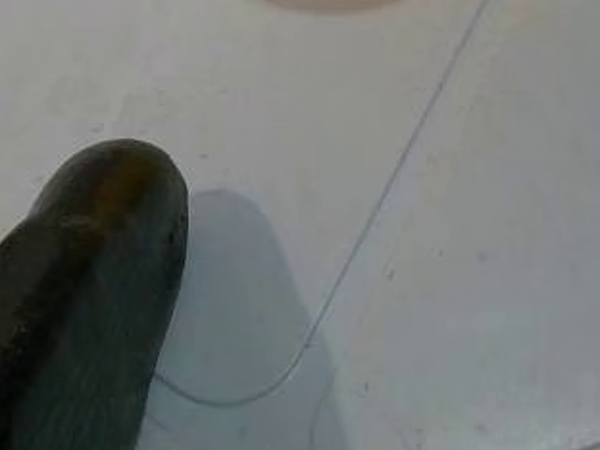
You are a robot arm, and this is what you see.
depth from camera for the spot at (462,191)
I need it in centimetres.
about 11.5 centimetres
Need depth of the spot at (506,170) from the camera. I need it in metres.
about 0.116 metres
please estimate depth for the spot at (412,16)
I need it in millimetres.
about 136 millimetres
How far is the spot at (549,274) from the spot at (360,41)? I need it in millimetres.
about 54 millimetres
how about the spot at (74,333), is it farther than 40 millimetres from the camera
yes
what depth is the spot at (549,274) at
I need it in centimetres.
about 10.6 centimetres
